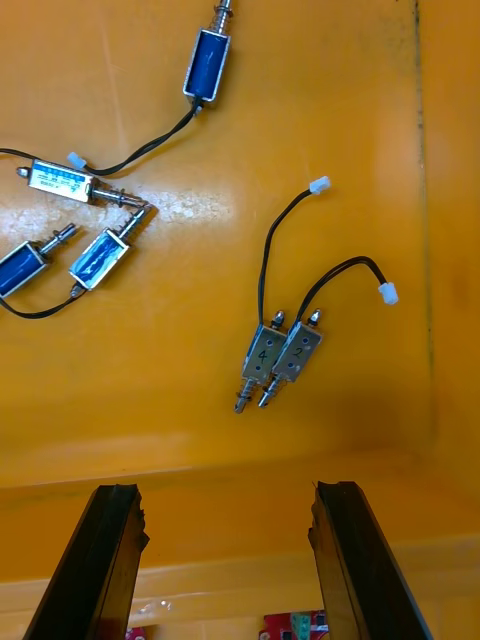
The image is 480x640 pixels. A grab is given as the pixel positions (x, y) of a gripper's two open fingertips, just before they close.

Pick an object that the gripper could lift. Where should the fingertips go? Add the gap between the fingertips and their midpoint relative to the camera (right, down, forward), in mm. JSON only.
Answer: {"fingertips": [[228, 336], [311, 381]], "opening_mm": 52, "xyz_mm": [22, 26, 213]}

